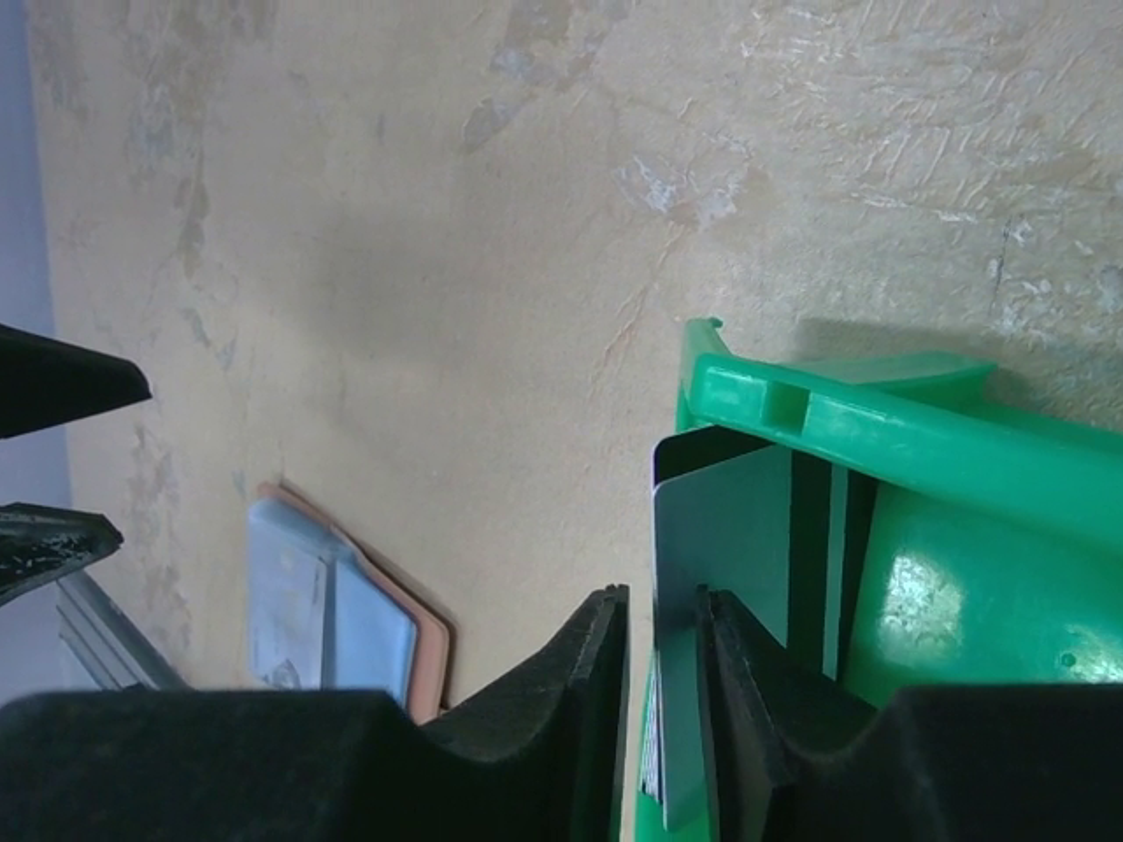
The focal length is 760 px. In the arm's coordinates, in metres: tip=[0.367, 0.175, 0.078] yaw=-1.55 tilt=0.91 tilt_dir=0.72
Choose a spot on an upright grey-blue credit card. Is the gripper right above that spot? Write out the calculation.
Upright grey-blue credit card: pixel (722, 527)
Spot straight below the gripper: (660, 617)
Error right in the picture: about 0.007 m
Error up in the picture: about 0.017 m
Picture right, in the arm's axes = (cos(yaw), sin(yaw)) = (cos(-1.55), sin(-1.55)) = (0.021, -1.000)
Picture up, in the arm's axes = (-sin(yaw), cos(yaw)) = (1.000, 0.021)
Move = error right * picture right + error up * picture up = 0.007 * (0.021, -1.000) + 0.017 * (1.000, 0.021) = (0.017, -0.007) m
Goal = tip + move = (0.367, 0.175) + (0.017, -0.007) = (0.384, 0.168) m
Distance to move = sqrt(0.017^2 + (-0.007)^2) = 0.018 m
Lined up (within 0.02 m)? 0.018 < 0.02, so yes
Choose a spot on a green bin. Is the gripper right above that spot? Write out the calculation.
Green bin: pixel (1057, 509)
Spot straight below the gripper: (660, 617)
Error right in the picture: about 0.071 m
Error up in the picture: about 0.031 m
Picture right, in the arm's axes = (cos(yaw), sin(yaw)) = (cos(-1.55), sin(-1.55)) = (0.021, -1.000)
Picture up, in the arm's axes = (-sin(yaw), cos(yaw)) = (1.000, 0.021)
Move = error right * picture right + error up * picture up = 0.071 * (0.021, -1.000) + 0.031 * (1.000, 0.021) = (0.032, -0.070) m
Goal = tip + move = (0.367, 0.175) + (0.032, -0.070) = (0.399, 0.105) m
Distance to move = sqrt(0.032^2 + (-0.070)^2) = 0.077 m
Lined up (within 0.02 m)? 0.077 >= 0.02, so no
